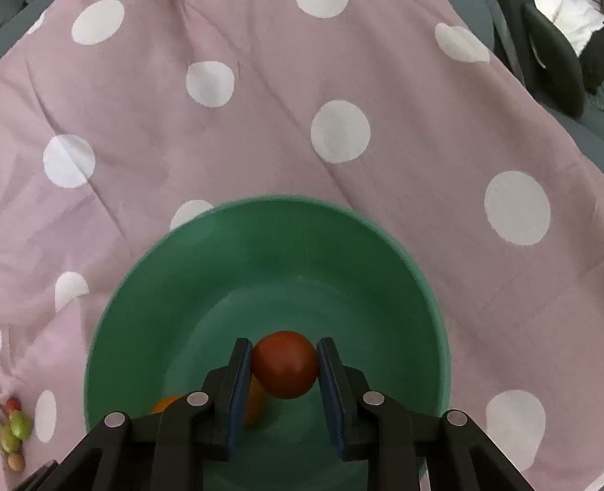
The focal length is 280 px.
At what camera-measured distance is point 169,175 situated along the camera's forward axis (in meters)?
0.312

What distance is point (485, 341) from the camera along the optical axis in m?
0.179

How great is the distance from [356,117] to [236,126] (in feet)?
0.471

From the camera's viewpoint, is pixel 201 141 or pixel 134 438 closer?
pixel 134 438

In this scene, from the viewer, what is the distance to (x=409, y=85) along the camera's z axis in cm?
24.0

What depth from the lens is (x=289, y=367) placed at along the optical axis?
102 millimetres

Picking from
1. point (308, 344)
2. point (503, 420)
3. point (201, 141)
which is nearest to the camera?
point (308, 344)

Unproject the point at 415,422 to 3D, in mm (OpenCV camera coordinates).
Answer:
(35, 52, 68)

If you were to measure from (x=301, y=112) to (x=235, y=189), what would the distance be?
11.6cm

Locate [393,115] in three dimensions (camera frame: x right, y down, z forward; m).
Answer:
(0.093, -0.132, 0.252)

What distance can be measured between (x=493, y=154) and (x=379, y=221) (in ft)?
0.443

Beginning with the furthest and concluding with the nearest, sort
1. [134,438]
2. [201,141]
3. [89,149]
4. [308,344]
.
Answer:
[201,141] > [89,149] > [308,344] > [134,438]

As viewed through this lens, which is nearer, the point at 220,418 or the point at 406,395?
the point at 220,418

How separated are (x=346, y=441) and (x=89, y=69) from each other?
1.234 feet

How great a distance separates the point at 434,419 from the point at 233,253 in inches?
6.66

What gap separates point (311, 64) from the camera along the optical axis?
270mm

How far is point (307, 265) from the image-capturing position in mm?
203

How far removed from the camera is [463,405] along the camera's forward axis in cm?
15.9

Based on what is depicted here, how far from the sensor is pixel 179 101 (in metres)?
0.284

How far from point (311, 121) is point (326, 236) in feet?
0.563

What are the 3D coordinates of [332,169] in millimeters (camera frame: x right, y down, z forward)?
(32, -78, 283)

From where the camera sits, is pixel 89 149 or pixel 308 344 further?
pixel 89 149

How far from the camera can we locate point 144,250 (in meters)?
0.306
